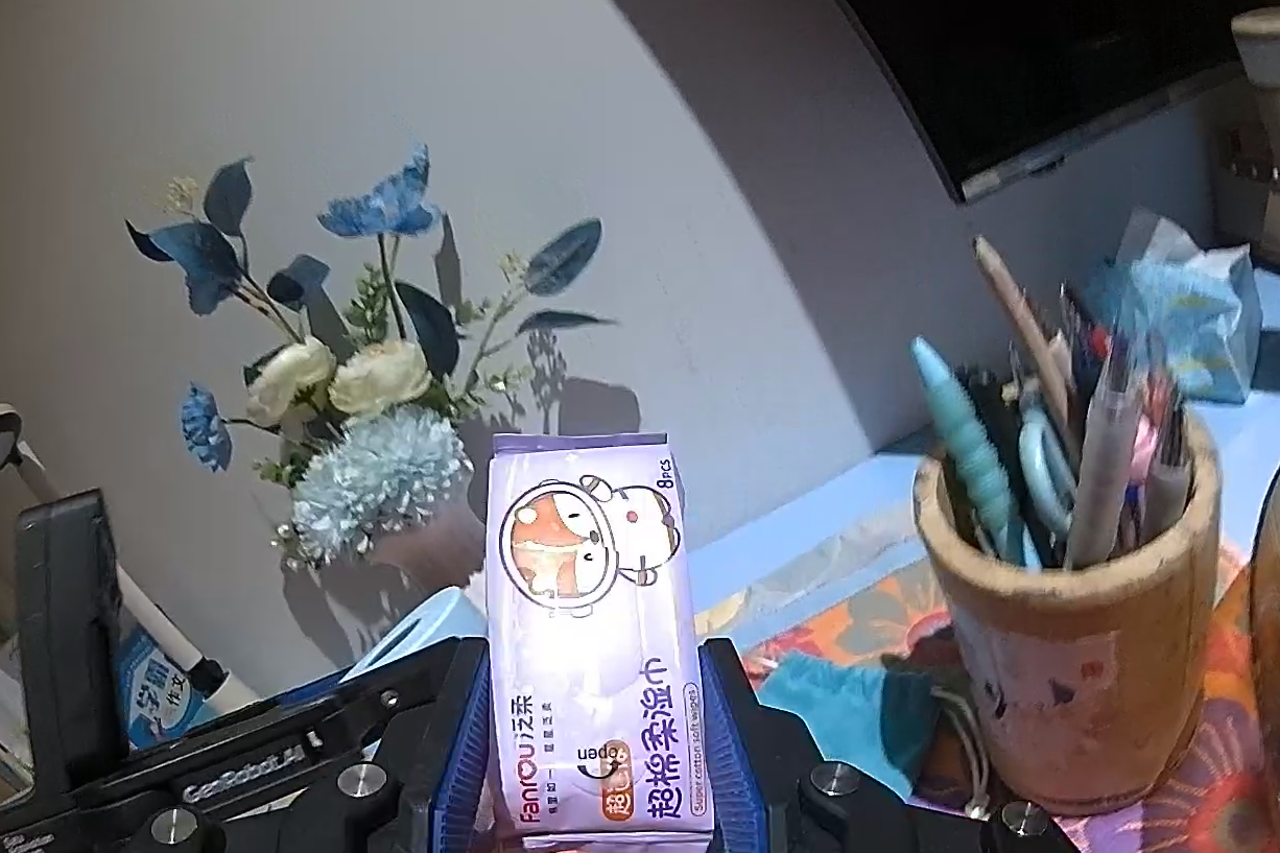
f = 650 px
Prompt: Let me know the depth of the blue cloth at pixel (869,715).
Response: ~24.3cm

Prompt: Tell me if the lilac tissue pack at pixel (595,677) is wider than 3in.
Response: No

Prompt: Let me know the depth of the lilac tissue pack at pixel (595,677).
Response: ~11.3cm

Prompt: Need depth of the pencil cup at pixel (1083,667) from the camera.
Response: ~12.1cm

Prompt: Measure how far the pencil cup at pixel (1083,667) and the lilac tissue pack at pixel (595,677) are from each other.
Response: ~12.2cm

